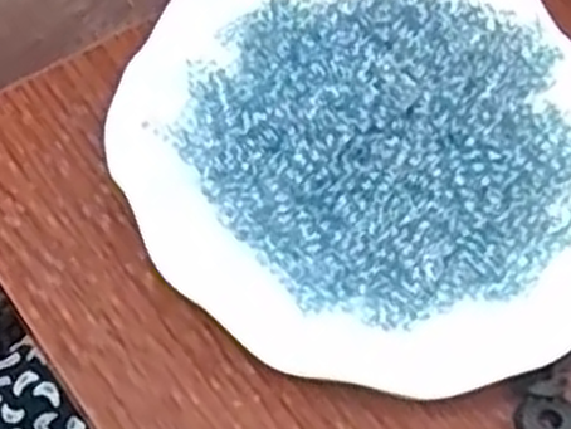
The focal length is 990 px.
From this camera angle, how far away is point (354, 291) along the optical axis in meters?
0.335

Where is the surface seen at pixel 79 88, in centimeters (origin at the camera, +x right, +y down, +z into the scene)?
(-8.1, -4.9, 38.2)

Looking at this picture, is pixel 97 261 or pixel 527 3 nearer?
pixel 97 261

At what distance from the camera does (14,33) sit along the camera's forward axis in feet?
1.540

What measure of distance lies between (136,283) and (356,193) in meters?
0.083

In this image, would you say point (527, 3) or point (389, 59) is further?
point (527, 3)

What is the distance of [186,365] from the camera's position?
13.25 inches

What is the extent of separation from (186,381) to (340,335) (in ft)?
0.176

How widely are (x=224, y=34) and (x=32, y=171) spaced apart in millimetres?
90

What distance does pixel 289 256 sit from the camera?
34.1cm

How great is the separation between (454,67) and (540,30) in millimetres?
54

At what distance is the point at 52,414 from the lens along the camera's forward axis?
420 mm

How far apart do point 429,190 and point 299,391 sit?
8.1 centimetres

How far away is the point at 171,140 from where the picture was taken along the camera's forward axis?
0.352 meters

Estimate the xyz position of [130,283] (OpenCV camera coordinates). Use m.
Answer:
(-0.055, 0.024, 0.347)

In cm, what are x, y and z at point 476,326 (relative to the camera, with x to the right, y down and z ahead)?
(6.2, 3.7, 33.7)

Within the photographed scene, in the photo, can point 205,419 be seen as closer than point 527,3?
Yes

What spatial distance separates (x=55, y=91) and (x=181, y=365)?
12.1cm

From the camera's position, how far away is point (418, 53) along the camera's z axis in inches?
14.04

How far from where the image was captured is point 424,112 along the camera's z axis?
1.150 ft

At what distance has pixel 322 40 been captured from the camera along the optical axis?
36.3cm
